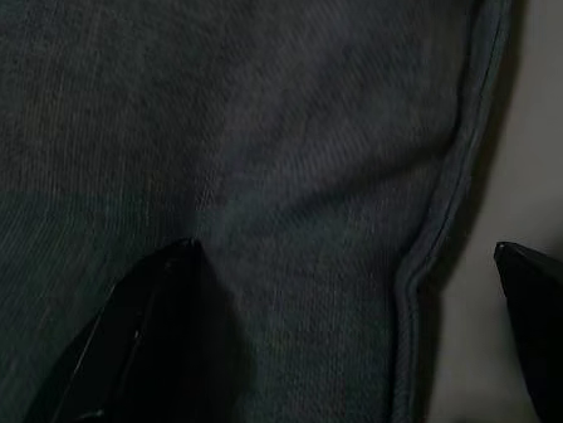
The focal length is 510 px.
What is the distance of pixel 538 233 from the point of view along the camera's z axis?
4.00 inches

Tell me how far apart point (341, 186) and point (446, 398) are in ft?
0.154

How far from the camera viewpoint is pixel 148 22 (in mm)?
100

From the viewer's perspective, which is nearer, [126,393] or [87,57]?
[126,393]

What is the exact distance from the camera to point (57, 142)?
10.1cm

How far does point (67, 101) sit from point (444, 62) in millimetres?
74

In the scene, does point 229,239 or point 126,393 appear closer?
point 126,393

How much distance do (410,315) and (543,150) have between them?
0.044 metres

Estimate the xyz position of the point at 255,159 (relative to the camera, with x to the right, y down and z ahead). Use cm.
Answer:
(-0.5, -1.0, 10.0)

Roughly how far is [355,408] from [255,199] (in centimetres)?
4.2

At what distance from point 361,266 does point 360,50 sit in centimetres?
4.0

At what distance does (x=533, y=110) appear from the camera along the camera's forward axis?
103mm

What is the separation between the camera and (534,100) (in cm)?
10.4

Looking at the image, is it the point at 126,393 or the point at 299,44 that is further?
the point at 299,44

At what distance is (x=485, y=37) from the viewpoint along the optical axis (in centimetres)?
10.0

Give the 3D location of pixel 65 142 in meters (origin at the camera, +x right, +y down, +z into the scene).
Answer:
(-0.042, -0.013, 0.101)

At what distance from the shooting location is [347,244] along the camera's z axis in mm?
98

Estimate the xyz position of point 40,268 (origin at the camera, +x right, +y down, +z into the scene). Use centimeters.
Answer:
(-4.6, 1.1, 10.2)

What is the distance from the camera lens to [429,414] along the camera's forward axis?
0.101m

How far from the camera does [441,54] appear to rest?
0.320 feet
